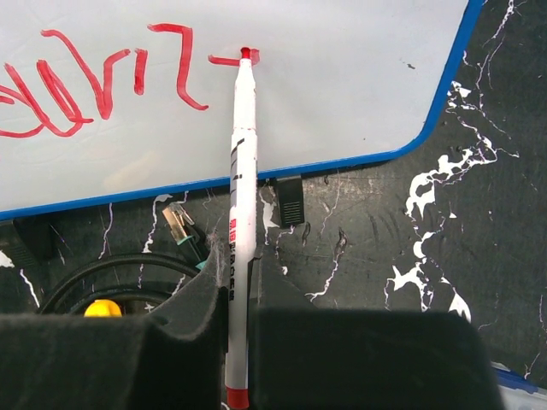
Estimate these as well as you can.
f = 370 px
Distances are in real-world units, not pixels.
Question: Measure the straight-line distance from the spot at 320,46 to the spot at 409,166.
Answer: roughly 0.107 m

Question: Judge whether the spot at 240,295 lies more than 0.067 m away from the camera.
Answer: Yes

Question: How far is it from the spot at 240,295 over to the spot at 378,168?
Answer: It's about 0.135 m.

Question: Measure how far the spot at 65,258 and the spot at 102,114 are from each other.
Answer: Looks like 0.110 m.

